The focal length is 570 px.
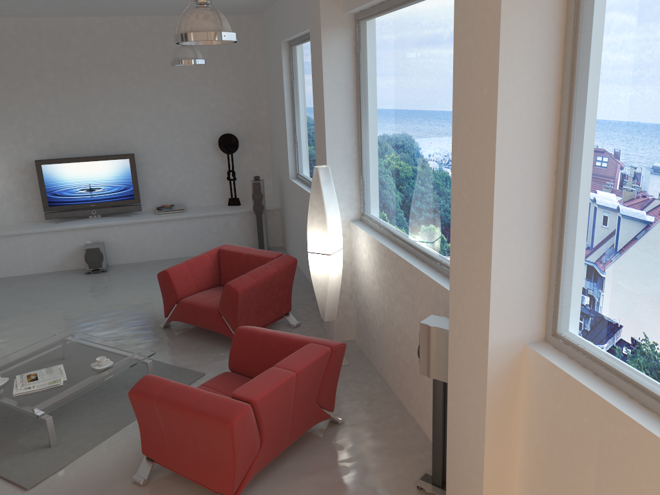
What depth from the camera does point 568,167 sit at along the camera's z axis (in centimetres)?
246

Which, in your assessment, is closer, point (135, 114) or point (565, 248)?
point (565, 248)

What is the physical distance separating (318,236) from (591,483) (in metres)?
2.92

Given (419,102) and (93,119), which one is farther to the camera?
(93,119)

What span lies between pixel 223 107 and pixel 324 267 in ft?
16.2

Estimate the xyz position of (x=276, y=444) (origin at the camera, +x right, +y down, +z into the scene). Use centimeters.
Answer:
(-34, 123, 358)

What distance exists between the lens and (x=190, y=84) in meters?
8.68

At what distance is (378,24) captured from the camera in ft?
14.6

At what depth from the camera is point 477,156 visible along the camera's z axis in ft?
8.43

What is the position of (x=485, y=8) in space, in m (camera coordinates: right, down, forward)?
(0.65, -0.99, 2.37)

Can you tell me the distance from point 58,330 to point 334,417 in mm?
3577

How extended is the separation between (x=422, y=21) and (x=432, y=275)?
64.8 inches

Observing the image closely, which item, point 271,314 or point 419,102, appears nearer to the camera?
point 419,102

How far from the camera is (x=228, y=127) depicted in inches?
354

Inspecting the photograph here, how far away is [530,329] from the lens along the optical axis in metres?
2.71

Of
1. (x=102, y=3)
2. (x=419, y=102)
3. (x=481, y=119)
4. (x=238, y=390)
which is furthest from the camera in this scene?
(x=102, y=3)

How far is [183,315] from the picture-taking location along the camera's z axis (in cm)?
578

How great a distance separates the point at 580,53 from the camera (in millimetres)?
2332

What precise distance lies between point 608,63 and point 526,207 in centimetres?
66

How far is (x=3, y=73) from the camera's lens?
7996 millimetres

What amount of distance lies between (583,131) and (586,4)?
0.49 m

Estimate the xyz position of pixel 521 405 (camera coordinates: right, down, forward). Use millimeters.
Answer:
(939, 774, 2809)

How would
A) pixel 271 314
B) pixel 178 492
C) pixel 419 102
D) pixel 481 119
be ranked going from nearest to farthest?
pixel 481 119 → pixel 178 492 → pixel 419 102 → pixel 271 314
